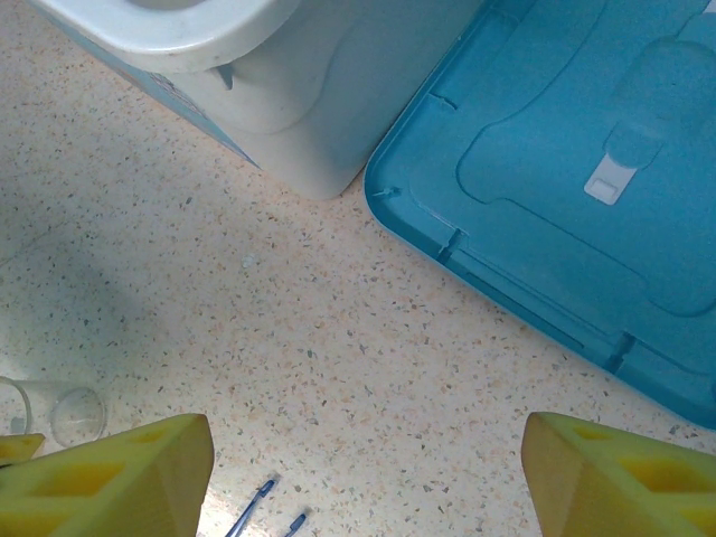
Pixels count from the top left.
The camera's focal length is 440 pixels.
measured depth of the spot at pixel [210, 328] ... 0.27 m
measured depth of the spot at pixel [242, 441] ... 0.25 m
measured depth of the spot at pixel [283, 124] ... 0.18 m
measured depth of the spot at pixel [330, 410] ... 0.25 m
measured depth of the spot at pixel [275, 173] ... 0.25 m
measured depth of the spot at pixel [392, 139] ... 0.27 m
